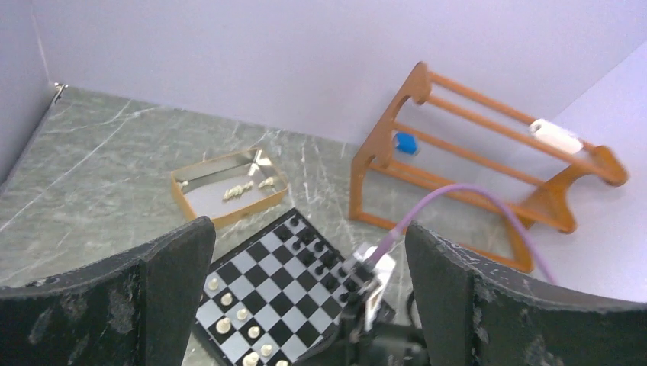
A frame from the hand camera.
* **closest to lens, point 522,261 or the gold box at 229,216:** the gold box at 229,216
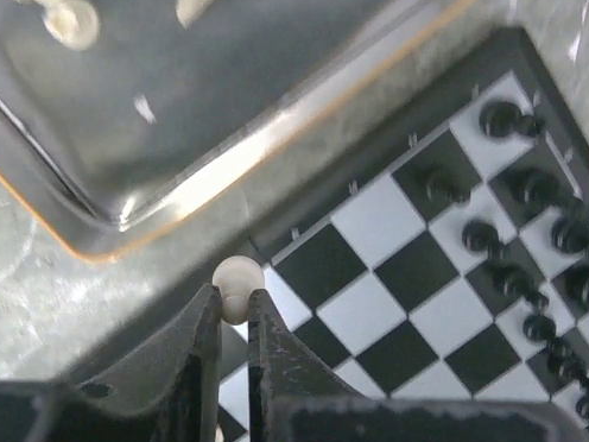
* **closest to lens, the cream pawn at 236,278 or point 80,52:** the cream pawn at 236,278
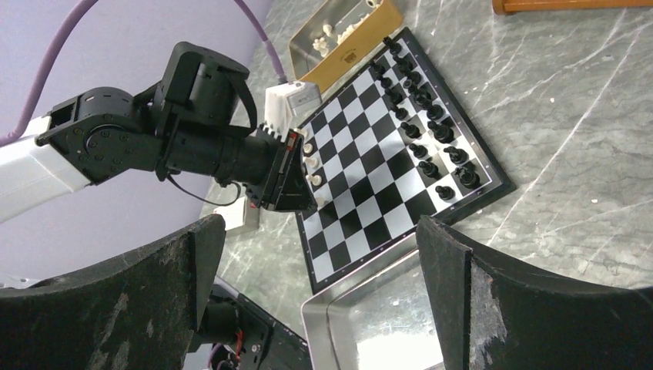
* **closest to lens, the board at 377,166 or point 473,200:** point 473,200
